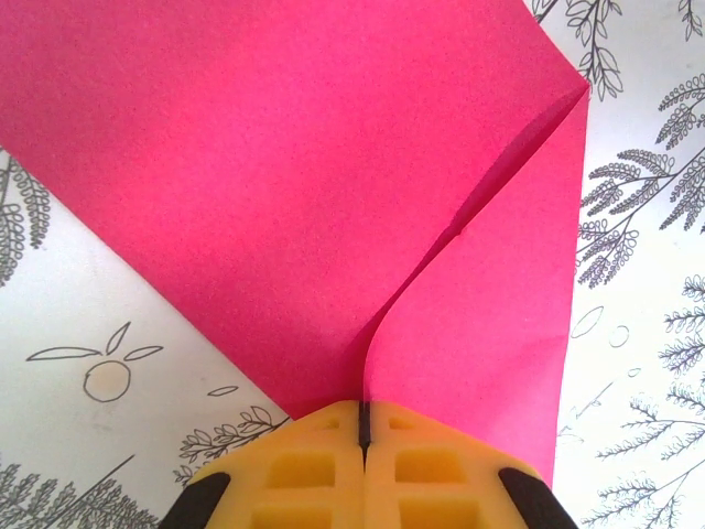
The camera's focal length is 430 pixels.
For the flowery tablecloth at pixel (88,298) versus the spot at pixel (604,419), the deeper object is the spot at pixel (604,419).
Along the camera's viewing axis, the spot at pixel (412,81) is 8.8 centimetres out.
The photo places the spot at pixel (355,144) at a depth of 8.7 centimetres.
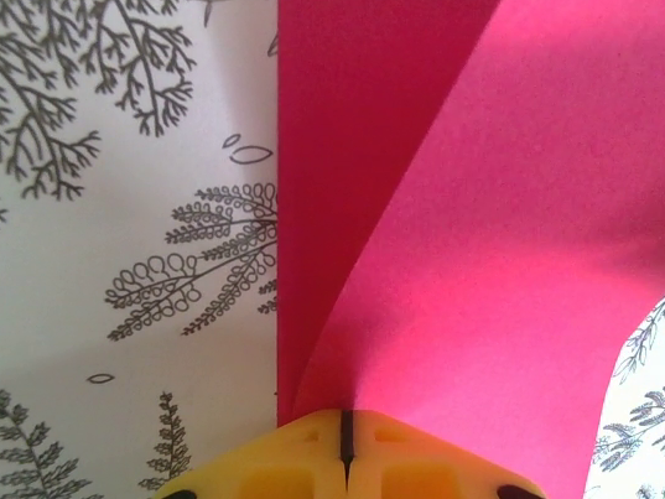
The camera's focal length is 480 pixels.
Along the camera's viewing axis, the spot at pixel (349,295) is 8.0 centimetres out.
The photo places the paper at pixel (494,207) at a depth of 8.7 centimetres.
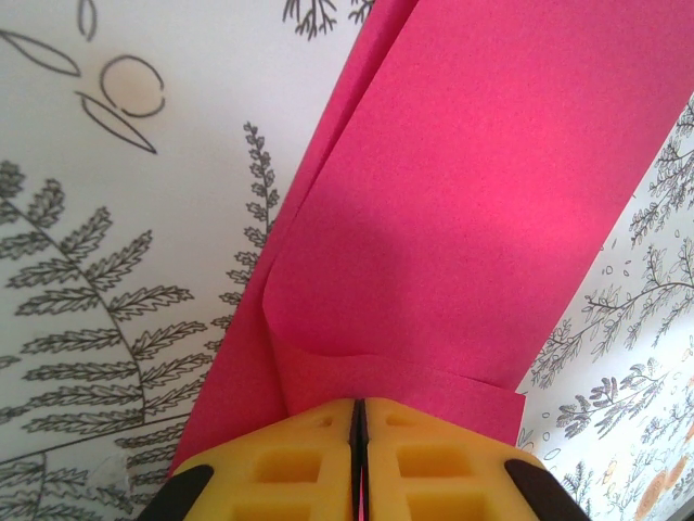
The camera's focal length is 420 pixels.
Along the camera's viewing axis, the paper at pixel (455,195) is 9.1 centimetres out.
The photo places the spot at pixel (285,103) at a depth of 6.5 centimetres.
